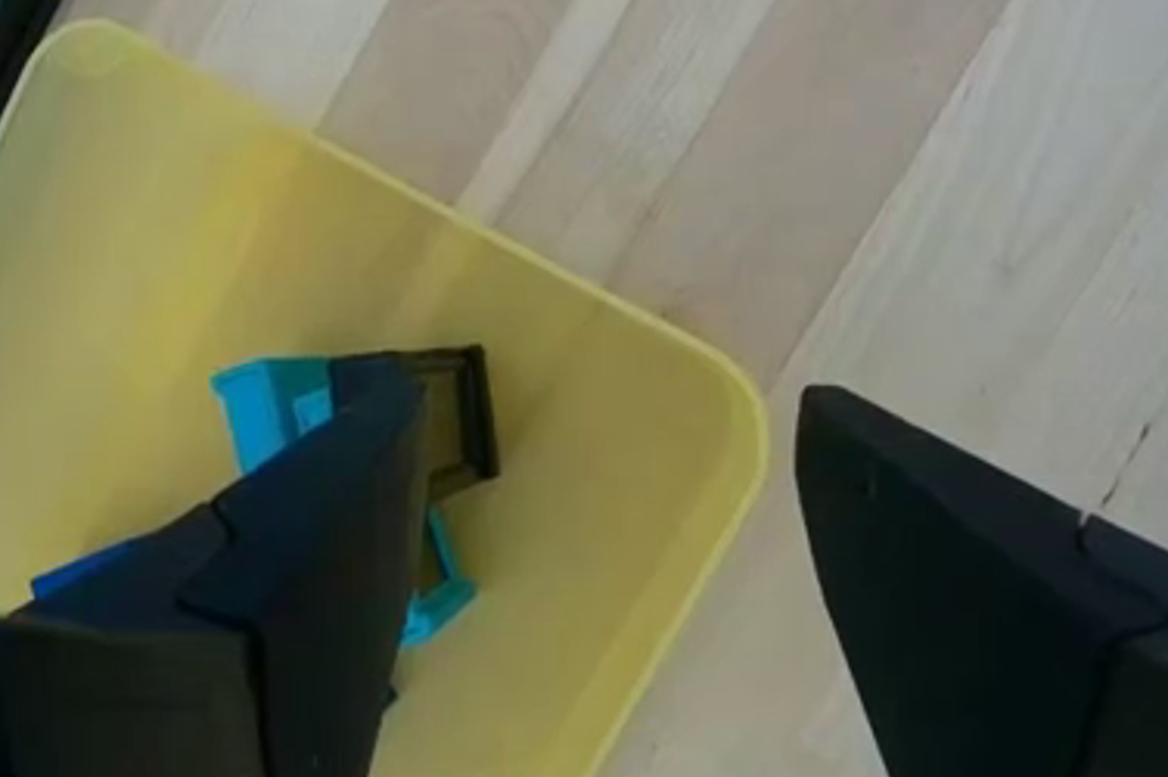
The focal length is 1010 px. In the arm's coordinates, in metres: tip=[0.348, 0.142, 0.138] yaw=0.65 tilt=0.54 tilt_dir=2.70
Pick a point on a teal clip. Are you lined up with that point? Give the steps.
Teal clip: pixel (265, 408)
Spot straight below the gripper: (715, 395)
Offset right in the picture: about -0.105 m
Offset up in the picture: about -0.003 m
Picture right, in the arm's axes = (cos(yaw), sin(yaw)) = (cos(0.65), sin(0.65)) = (0.796, 0.605)
Picture up, in the arm's axes = (-sin(yaw), cos(yaw)) = (-0.605, 0.796)
Move = offset right * picture right + offset up * picture up = -0.105 * (0.796, 0.605) + (-0.003) * (-0.605, 0.796) = (-0.082, -0.066) m
New position = tip + move = (0.348, 0.142) + (-0.082, -0.066) = (0.266, 0.076) m
Distance to move = sqrt((-0.082)^2 + (-0.066)^2) = 0.105 m
Lined up (within 0.02 m)? 0.105 >= 0.02, so no
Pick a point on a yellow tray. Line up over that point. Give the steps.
Yellow tray: pixel (138, 271)
Spot straight below the gripper: (715, 395)
Offset right in the picture: about -0.168 m
Offset up in the picture: about 0.036 m
Picture right, in the arm's axes = (cos(yaw), sin(yaw)) = (cos(0.65), sin(0.65)) = (0.796, 0.605)
Picture up, in the arm's axes = (-sin(yaw), cos(yaw)) = (-0.605, 0.796)
Move = offset right * picture right + offset up * picture up = -0.168 * (0.796, 0.605) + 0.036 * (-0.605, 0.796) = (-0.156, -0.073) m
New position = tip + move = (0.348, 0.142) + (-0.156, -0.073) = (0.192, 0.069) m
Distance to move = sqrt((-0.156)^2 + (-0.073)^2) = 0.172 m
Lined up already (within 0.02 m)? 0.172 >= 0.02, so no
